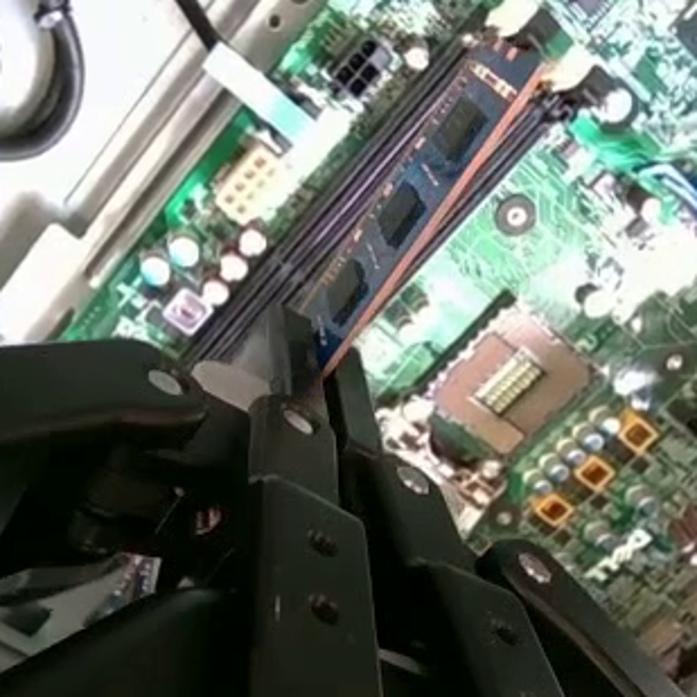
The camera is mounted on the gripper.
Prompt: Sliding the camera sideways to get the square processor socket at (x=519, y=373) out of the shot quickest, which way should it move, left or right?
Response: Left.

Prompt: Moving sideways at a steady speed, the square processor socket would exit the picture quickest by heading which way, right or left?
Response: Right.

